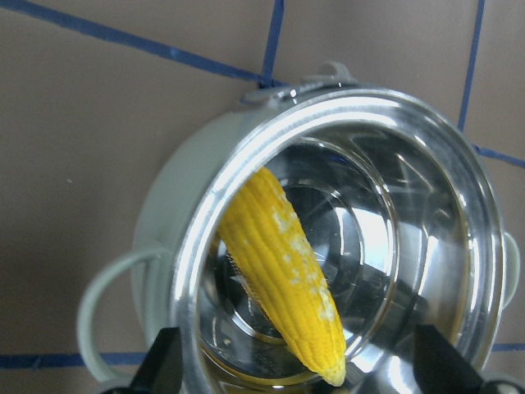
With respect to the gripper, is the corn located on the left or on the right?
Pretty sure it's left.
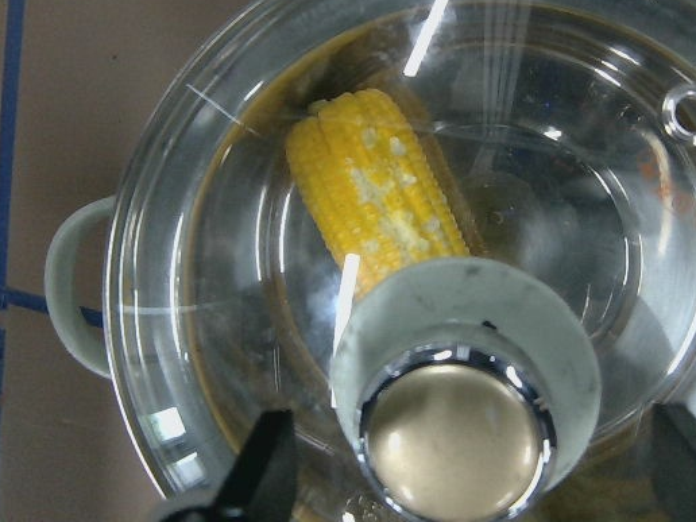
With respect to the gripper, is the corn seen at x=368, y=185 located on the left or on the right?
Pretty sure it's left.
